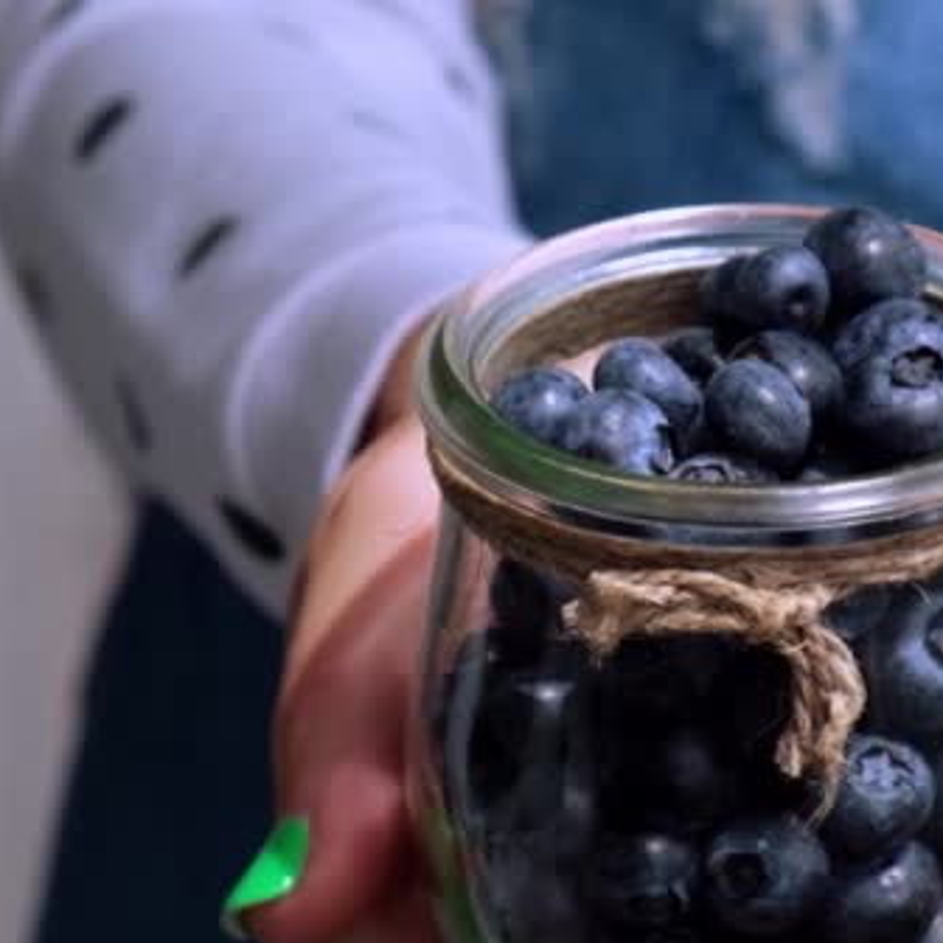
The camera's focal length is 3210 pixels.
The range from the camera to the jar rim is 34.1 cm.
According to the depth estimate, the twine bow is 34.2 cm from the camera.
